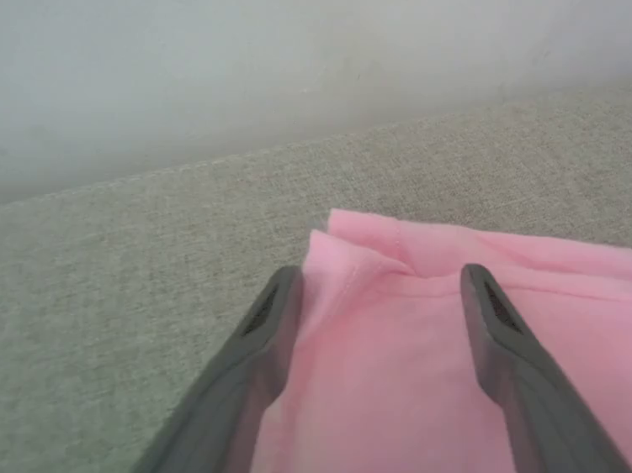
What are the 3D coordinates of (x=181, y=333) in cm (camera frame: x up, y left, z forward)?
(-2.7, 3.6, 12.4)

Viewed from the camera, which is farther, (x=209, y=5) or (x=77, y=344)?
(x=209, y=5)

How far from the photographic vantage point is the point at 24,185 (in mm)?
296

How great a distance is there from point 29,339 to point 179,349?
0.042 meters

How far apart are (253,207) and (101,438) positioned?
0.248 ft

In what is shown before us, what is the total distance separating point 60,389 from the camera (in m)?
0.119

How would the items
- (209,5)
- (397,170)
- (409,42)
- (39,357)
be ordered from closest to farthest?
(39,357) → (397,170) → (209,5) → (409,42)

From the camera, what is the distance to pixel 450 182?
0.486 ft

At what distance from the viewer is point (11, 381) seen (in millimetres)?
121

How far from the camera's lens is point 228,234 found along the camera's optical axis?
14.3 centimetres

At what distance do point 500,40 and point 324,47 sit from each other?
11.2cm

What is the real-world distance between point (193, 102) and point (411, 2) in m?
0.138

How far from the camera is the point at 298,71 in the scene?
24.7 centimetres

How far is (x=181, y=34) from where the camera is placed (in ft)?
0.714

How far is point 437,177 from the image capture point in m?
0.150

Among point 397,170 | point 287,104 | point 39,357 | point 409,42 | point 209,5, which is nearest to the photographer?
point 39,357

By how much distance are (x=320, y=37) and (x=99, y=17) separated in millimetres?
103

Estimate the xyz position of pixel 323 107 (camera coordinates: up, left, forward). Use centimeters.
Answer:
(8.5, -0.4, 27.6)

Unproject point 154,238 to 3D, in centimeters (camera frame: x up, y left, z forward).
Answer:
(-0.1, 5.1, 14.6)

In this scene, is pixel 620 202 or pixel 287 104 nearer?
pixel 620 202

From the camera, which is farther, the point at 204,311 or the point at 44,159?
the point at 44,159

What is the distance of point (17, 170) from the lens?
0.935 ft

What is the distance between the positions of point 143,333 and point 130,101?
0.568 feet
